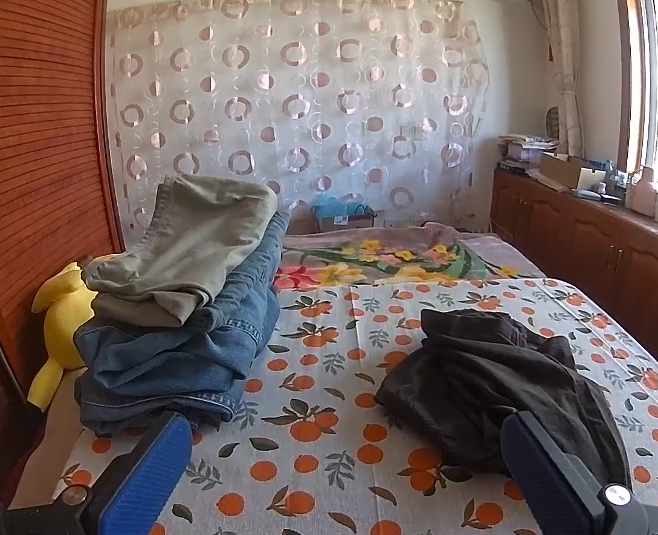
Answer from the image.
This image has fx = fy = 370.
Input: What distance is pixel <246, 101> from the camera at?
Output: 1.92 m
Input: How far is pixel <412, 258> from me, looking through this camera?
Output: 1.32 m
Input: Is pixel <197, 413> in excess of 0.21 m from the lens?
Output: yep
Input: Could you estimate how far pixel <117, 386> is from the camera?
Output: 0.26 m
